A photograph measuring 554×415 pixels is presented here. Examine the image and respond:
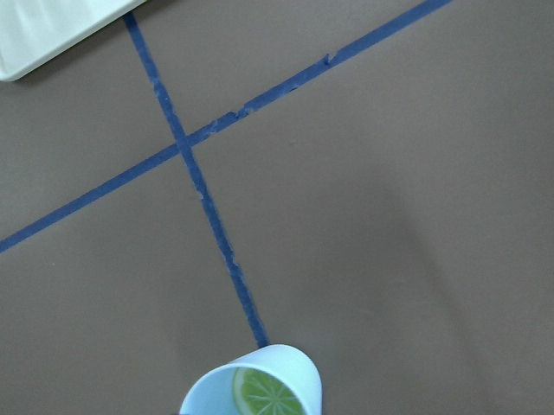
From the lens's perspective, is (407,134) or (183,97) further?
(183,97)

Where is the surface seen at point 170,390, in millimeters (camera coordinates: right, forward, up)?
(-84, 311, -144)

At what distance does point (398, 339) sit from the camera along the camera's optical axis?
27.3 cm

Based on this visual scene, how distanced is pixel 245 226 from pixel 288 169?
0.055m

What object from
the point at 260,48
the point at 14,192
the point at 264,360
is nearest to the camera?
the point at 264,360

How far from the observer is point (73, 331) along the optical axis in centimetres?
33.7

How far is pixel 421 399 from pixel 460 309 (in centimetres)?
6.6

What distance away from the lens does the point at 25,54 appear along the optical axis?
1.205ft

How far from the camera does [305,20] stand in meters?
0.306

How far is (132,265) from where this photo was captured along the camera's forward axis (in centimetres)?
32.7

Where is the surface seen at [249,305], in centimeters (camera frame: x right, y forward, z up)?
(-2.1, 30.0, -7.5)

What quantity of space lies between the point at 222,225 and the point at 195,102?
4.05 inches

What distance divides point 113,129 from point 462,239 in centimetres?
28.7

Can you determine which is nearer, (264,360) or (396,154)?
(264,360)

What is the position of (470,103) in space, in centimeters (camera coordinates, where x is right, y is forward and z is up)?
(13.1, 27.3, 7.0)

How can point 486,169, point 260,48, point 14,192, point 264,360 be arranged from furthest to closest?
point 14,192, point 260,48, point 486,169, point 264,360

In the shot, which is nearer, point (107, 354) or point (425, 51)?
point (425, 51)

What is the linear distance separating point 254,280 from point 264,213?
51mm

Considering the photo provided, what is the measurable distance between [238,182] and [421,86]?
150mm

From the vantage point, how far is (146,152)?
33.1 cm

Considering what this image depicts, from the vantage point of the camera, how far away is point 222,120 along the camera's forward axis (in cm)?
31.7

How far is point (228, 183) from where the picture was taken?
1.023ft

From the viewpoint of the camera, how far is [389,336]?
0.274 m
